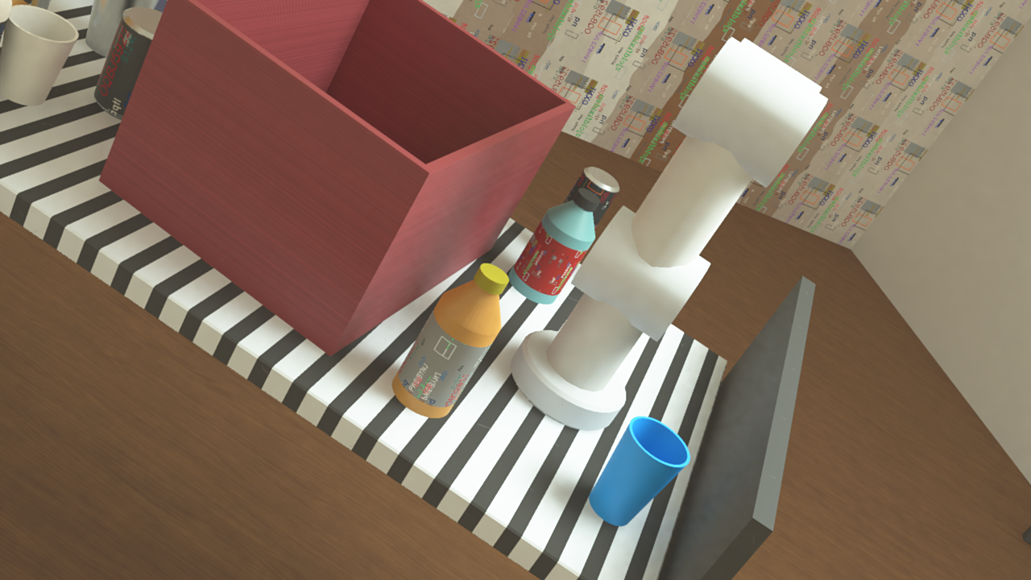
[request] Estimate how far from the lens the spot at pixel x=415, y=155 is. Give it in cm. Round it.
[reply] 144
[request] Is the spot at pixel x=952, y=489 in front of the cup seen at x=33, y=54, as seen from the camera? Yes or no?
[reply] No
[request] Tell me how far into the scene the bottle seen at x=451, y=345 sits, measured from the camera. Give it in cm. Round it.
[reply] 105
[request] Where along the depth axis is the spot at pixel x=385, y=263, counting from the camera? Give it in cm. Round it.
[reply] 106
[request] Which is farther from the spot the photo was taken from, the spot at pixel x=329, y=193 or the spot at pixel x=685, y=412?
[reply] spot at pixel x=685, y=412
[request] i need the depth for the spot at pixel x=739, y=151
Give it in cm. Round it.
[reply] 106
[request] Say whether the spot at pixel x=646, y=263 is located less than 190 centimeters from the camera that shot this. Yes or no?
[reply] Yes
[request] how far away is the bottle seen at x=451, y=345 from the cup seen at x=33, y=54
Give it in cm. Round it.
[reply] 52
